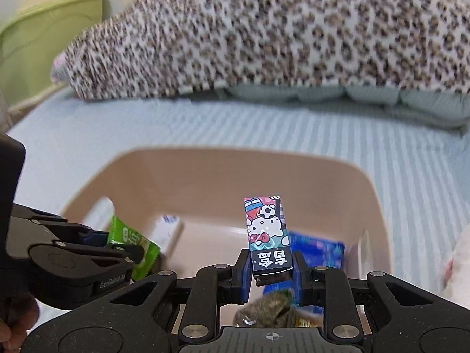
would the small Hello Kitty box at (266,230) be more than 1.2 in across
no
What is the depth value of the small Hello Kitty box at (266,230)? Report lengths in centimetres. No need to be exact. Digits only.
13
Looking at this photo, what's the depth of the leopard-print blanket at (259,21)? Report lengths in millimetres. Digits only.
454
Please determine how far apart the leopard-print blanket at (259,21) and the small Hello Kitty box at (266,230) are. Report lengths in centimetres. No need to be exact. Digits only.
51
